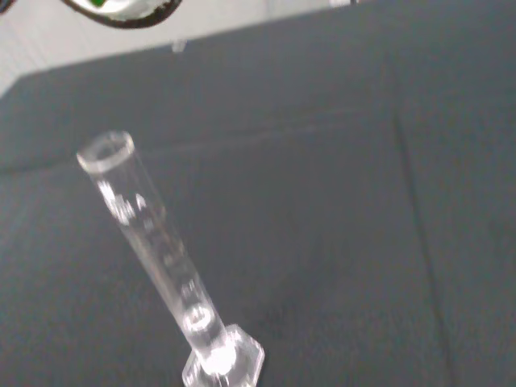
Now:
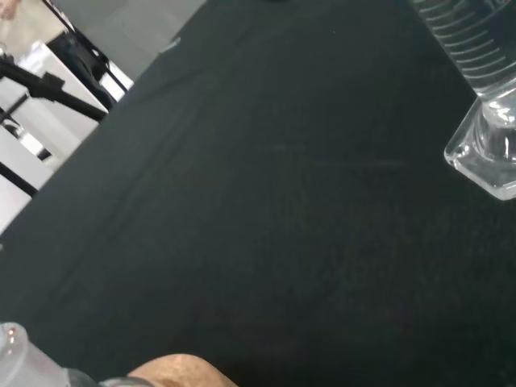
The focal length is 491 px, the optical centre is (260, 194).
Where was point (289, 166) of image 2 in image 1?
[111, 296]
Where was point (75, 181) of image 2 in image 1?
out of view
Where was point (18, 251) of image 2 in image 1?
out of view
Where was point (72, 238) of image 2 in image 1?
out of view
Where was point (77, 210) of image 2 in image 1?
out of view
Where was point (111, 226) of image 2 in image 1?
out of view
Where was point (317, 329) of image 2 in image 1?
out of view
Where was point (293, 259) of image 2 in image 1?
[112, 370]
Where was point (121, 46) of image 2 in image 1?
out of view
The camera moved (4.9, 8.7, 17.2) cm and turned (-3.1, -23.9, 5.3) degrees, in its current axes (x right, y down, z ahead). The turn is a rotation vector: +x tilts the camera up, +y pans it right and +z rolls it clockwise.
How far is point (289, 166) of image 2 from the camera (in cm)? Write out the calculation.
Match in image 1: (111, 296)
Lens distortion: small
Without the rotation = (111, 296) rotated by (3.1, 23.9, -5.3) degrees = (329, 269)
Parallax in y = 269 - 166 = 103 px
Pixels from centre = 269 - 194 = 75 px
Depth = (focal length * move down - pixels from centre * move ahead) / parallax = (491 * 8.7 - 75 * 17.2) / 103 = (4271.7 - 1290) / 103 = 2981.7 / 103 = 28.9 cm
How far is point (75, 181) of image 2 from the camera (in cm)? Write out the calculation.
Match in image 1: out of view, so can't triangulate
Estimated depth ≈ 52.3 cm
